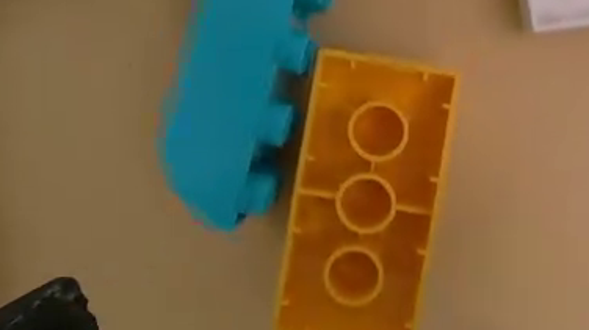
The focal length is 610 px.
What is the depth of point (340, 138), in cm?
13.9
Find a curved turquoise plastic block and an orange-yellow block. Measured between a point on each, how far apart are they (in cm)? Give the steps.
Curved turquoise plastic block: at (229, 114), depth: about 12.8 cm
Orange-yellow block: at (378, 125), depth: about 13.9 cm
Difference in the image plane: about 3.1 cm
Depth difference = 13.9 - 12.8 = 1.1 cm
Straight-line distance = sqrt(difference in the image plane^2 + depth difference^2) = sqrt(3.1^2 + 1.1^2) = 3.3 cm
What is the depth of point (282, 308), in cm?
13.7
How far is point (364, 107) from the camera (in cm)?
13.6
